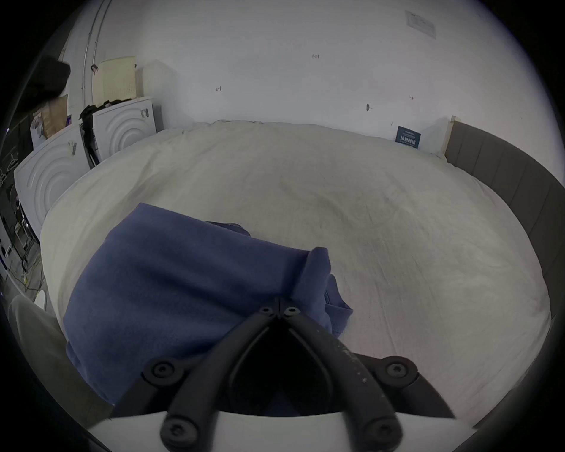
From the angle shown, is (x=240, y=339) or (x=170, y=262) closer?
(x=240, y=339)

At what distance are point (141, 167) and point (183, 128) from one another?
694mm

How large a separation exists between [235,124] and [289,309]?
95.0 cm

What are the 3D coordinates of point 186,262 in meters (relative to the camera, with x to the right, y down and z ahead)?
(-0.069, 0.026, 0.106)

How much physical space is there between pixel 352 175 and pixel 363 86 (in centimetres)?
88.5

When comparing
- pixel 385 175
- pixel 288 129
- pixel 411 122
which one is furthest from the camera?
pixel 411 122

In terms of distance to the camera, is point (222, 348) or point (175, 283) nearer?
point (222, 348)

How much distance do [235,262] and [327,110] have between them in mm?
1067

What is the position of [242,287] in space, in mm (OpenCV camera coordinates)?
(-27, 41, 107)

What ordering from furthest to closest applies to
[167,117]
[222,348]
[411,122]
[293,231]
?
[167,117] > [411,122] > [293,231] > [222,348]

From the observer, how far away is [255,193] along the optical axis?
0.234 meters

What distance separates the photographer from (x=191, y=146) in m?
0.435

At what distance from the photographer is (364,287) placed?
132 mm

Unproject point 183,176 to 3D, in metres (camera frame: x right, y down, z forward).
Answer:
(-0.184, -0.092, 0.273)

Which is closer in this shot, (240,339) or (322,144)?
(240,339)

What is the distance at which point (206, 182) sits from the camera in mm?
255

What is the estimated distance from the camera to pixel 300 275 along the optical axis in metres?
0.109

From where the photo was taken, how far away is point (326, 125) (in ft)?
2.952

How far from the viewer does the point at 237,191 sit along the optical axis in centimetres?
23.6

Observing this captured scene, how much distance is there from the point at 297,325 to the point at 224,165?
31.2 centimetres

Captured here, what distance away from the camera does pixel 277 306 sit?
0.092m

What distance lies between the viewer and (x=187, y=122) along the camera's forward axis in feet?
3.417

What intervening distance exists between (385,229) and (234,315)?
0.631ft
